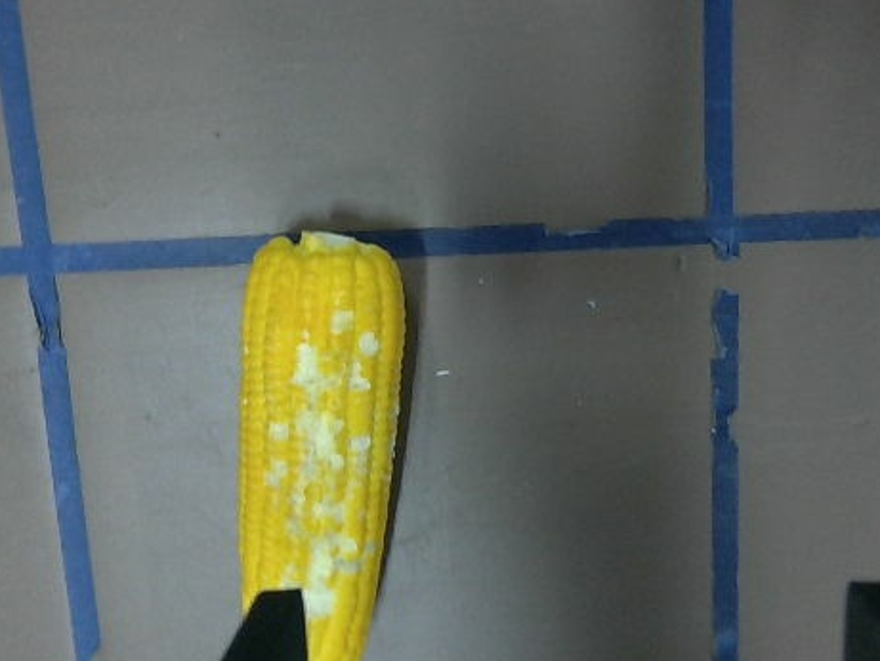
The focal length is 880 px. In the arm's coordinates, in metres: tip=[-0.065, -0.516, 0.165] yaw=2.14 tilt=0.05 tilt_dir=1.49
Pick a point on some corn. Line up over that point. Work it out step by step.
Corn: at (327, 478)
Going straight down, the gripper lands at: (518, 386)
Gap right in the image: about -0.061 m
Gap up in the image: about -0.014 m
Image right, in the arm's axes = (cos(yaw), sin(yaw)) = (cos(2.14), sin(2.14)) = (-0.539, 0.842)
Image up, in the arm's axes = (-sin(yaw), cos(yaw)) = (-0.842, -0.539)
Move = gap right * image right + gap up * image up = -0.061 * (-0.539, 0.842) + (-0.014) * (-0.842, -0.539) = (0.045, -0.044) m
New position = tip + move = (-0.065, -0.516) + (0.045, -0.044) = (-0.020, -0.560) m
Length of the move = sqrt(0.045^2 + (-0.044)^2) = 0.063 m
Lined up to begin with (within 0.02 m)? 0.063 >= 0.02, so no
